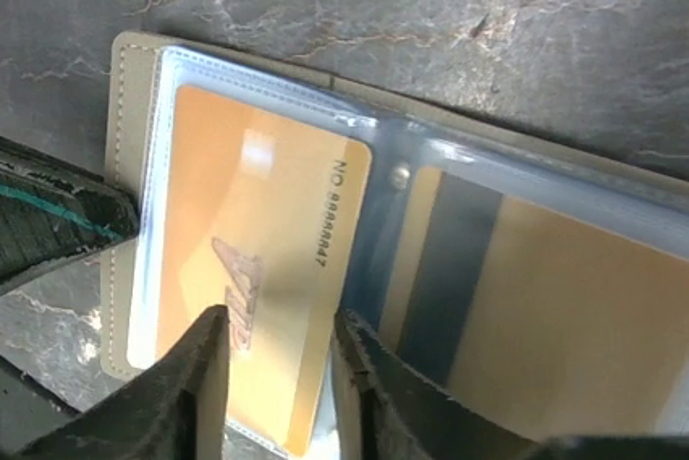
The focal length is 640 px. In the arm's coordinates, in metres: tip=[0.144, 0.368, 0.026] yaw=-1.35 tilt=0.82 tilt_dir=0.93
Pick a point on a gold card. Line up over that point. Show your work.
Gold card: at (266, 188)
Going straight down, the gripper lands at: (291, 315)
Gap right in the image ≈ -0.007 m
Gap up in the image ≈ 0.030 m
Image right, in the arm's axes = (cos(yaw), sin(yaw)) = (cos(-1.35), sin(-1.35)) = (0.219, -0.976)
Image up, in the arm's axes = (-sin(yaw), cos(yaw)) = (0.976, 0.219)
Move = gap right × image right + gap up × image up = -0.007 × (0.219, -0.976) + 0.030 × (0.976, 0.219) = (0.028, 0.013) m
Target = tip + move = (0.144, 0.368) + (0.028, 0.013) = (0.172, 0.381) m
Length of the move = √(0.028² + 0.013²) = 0.031 m
Lined up to begin with (within 0.02 m)? 0.031 ≥ 0.02, so no
